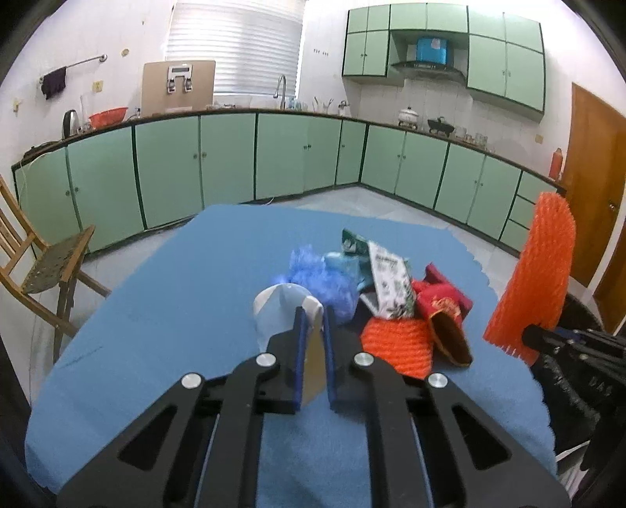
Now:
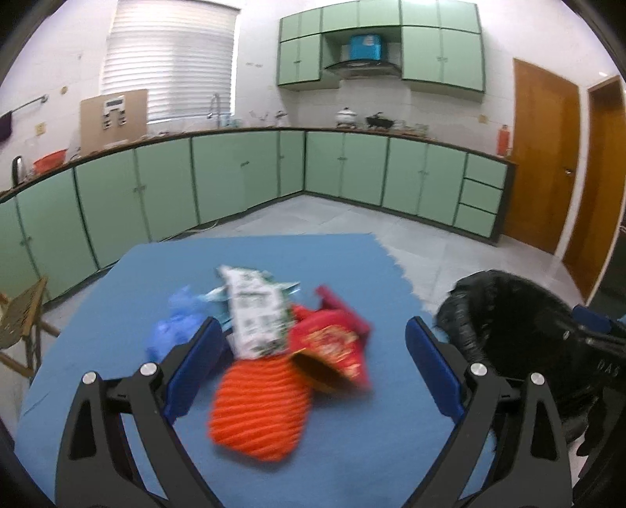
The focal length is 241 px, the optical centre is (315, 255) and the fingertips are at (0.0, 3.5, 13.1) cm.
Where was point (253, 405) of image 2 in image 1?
[395, 360]
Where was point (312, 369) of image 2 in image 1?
[441, 332]
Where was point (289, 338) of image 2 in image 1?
[414, 304]
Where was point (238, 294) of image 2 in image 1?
[376, 258]
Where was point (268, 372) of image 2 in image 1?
[399, 332]
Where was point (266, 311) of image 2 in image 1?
[396, 277]
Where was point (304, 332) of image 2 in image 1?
[429, 299]
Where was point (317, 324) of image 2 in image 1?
[437, 295]
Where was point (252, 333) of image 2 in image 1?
[387, 295]
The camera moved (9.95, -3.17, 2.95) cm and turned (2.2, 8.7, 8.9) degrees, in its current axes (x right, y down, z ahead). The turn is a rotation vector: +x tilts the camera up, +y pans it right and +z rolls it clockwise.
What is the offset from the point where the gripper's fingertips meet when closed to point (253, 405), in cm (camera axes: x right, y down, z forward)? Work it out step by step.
Same point in image 1: (395, 360)
Lens distortion: too large to triangulate
Depth ≈ 15.0 cm
Right of the camera ≈ -4.6 cm
Down from the camera ≈ 11.2 cm
From the fingertips = (right, down, depth) − fingertips = (-4.6, 11.2, 15.0) − (0.0, 3.5, 13.1) = (-4.6, 7.7, 1.9) cm
Between the fingers? no
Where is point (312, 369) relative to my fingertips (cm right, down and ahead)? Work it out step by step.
Same point in image 1: (441, 332)
Lens distortion: too large to triangulate
Depth ≈ 17.8 cm
Right of the camera ≈ -0.2 cm
Down from the camera ≈ 9.1 cm
From the fingertips = (right, down, depth) − fingertips = (-0.2, 9.1, 17.8) − (0.0, 3.5, 13.1) = (-0.2, 5.6, 4.7) cm
Between the fingers? no
